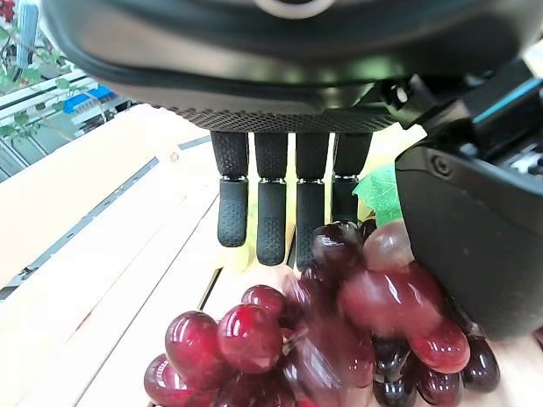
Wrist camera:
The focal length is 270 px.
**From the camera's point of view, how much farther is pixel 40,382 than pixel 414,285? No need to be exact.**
121mm

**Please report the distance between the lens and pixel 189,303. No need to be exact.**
213mm

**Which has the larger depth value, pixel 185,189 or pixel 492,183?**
Pixel 185,189

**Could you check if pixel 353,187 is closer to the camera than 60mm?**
No

